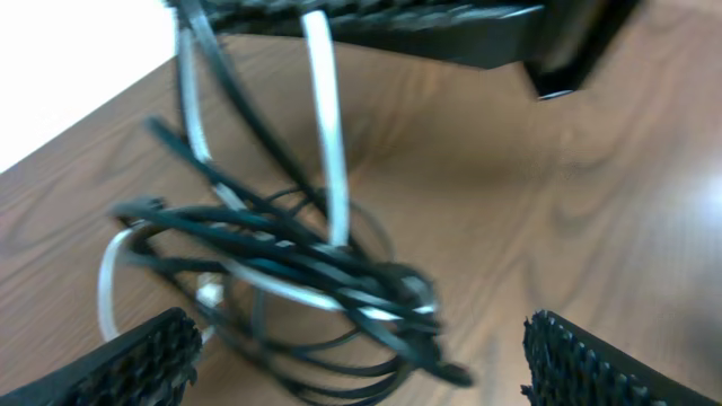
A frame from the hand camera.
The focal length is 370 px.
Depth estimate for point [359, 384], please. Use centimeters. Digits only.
28

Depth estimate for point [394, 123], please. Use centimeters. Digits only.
43

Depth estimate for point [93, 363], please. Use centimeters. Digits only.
7

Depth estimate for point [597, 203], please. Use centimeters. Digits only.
37

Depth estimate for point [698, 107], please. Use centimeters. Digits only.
44

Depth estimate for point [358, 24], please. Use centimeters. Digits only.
7

